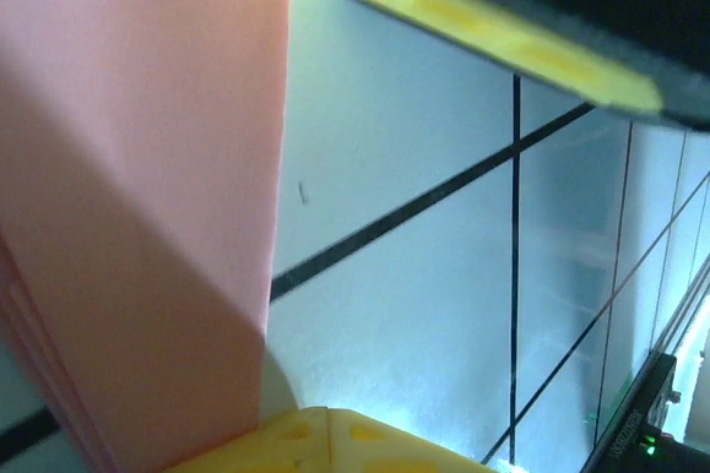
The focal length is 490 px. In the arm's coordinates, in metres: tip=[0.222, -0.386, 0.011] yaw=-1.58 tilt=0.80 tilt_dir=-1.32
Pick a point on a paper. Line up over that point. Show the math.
Paper: pixel (133, 206)
Spot straight below the gripper: (314, 429)
Offset right in the picture ≈ -0.032 m
Offset up in the picture ≈ 0.049 m
Picture right, in the arm's axes = (cos(yaw), sin(yaw)) = (cos(-1.58), sin(-1.58)) = (-0.009, -1.000)
Picture up, in the arm's axes = (-sin(yaw), cos(yaw)) = (1.000, -0.009)
Move = offset right × picture right + offset up × picture up = -0.032 × (-0.009, -1.000) + 0.049 × (1.000, -0.009) = (0.049, 0.032) m
New position = tip + move = (0.222, -0.386) + (0.049, 0.032) = (0.271, -0.354) m
Length of the move = √(0.049² + 0.032²) = 0.059 m
Lined up before the move (within 0.02 m)? 0.059 ≥ 0.02, so no
